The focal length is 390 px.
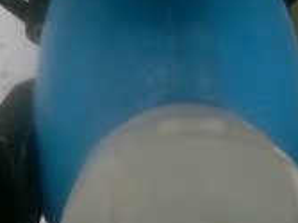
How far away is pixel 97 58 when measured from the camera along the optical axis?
7.0cm

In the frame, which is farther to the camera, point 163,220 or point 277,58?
point 277,58

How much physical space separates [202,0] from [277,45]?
0.057 feet

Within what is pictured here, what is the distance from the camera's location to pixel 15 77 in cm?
29.6

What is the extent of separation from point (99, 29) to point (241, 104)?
0.095 feet

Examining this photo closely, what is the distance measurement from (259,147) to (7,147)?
1.71 inches

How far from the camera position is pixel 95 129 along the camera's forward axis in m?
0.07

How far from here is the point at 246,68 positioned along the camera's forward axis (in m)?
0.07

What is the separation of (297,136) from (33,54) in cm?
25.4

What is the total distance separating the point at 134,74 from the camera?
2.66 inches

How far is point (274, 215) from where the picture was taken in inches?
2.14

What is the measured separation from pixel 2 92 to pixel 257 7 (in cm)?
26.1

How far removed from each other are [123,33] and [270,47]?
2.8cm

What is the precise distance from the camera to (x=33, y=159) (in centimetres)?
7.9

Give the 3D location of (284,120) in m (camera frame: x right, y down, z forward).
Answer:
(0.025, 0.001, 0.074)

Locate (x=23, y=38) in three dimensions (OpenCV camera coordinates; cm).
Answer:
(-9.8, -5.7, 29.3)

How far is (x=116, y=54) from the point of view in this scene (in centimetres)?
6.9

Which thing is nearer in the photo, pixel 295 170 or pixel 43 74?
pixel 295 170

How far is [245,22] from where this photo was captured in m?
0.07

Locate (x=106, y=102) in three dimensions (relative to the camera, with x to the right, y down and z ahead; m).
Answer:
(-0.008, -0.002, 0.068)
